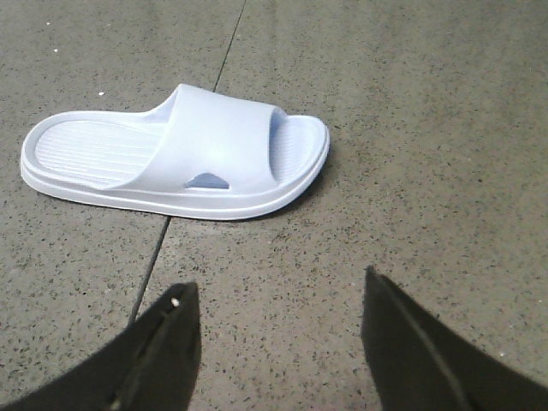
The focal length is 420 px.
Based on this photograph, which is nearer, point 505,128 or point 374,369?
point 374,369

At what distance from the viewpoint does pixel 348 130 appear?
381 mm

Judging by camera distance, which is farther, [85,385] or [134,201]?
[134,201]

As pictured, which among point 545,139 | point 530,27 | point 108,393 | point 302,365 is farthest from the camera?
point 530,27

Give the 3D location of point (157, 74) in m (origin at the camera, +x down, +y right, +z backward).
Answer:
(-0.127, -0.119, -0.442)

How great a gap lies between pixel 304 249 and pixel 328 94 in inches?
7.35

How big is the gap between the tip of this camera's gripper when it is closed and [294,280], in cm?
16.4

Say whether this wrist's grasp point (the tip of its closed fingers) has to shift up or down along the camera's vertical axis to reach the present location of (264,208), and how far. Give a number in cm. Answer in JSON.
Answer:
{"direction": "up", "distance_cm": 2.3}

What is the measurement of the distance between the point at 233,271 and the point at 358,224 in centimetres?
9.8

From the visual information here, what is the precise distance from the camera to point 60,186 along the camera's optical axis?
31.3cm

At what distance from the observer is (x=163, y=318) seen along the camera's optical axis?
3.59 inches

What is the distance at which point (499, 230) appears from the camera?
0.997 ft

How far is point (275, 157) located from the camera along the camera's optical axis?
0.322 meters

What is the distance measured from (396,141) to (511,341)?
18.1cm

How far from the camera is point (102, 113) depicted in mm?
349

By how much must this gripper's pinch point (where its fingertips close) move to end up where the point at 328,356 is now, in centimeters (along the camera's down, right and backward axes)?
(6.1, 3.0, -12.8)

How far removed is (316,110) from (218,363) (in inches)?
9.75

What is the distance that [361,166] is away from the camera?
0.350 m

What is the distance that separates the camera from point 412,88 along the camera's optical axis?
42.2cm

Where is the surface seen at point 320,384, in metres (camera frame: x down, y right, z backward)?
(0.104, 0.027, -0.234)

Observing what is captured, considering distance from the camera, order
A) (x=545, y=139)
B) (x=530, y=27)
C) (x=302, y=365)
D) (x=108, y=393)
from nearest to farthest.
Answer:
(x=108, y=393), (x=302, y=365), (x=545, y=139), (x=530, y=27)

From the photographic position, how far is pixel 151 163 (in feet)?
0.944

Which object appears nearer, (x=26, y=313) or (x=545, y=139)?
(x=26, y=313)

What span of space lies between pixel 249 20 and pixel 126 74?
170 millimetres

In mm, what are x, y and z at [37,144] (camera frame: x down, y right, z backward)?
(-40, -181, -329)

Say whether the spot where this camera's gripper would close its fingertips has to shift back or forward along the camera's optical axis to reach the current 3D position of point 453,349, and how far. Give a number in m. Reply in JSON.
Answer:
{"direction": "back", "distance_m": 0.040}

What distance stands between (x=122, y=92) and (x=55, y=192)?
0.147 meters
